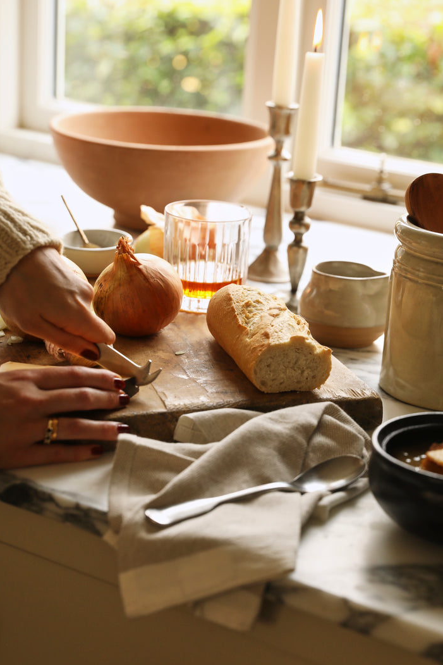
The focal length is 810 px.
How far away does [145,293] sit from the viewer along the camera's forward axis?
0.95m

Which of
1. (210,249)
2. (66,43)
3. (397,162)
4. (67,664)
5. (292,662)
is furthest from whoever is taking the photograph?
(66,43)

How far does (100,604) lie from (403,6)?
133cm

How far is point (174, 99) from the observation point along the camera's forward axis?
1957 mm

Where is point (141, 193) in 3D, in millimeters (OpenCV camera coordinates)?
(-133, -230, 1341)

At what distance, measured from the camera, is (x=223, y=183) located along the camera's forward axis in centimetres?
136

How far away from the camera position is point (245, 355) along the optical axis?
0.87 meters

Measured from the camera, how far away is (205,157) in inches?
51.5

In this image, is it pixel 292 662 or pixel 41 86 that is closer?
pixel 292 662

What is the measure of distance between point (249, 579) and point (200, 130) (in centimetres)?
117

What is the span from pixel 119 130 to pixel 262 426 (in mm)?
1012

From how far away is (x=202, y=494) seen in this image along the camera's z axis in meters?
0.70

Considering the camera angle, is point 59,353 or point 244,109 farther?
point 244,109

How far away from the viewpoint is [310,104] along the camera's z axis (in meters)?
1.13

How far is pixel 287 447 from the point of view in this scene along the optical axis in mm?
751

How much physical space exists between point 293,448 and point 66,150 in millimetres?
802

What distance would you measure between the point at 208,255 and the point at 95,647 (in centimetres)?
53

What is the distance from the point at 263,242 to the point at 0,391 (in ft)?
2.48

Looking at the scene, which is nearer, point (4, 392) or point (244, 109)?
point (4, 392)

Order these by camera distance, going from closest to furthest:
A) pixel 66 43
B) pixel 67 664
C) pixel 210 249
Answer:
pixel 67 664, pixel 210 249, pixel 66 43

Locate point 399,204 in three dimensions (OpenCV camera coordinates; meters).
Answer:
(0.36, -0.26, 1.62)

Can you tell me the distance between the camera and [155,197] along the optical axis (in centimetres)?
134

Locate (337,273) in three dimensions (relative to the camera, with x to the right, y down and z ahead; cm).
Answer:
(16, -8, 110)
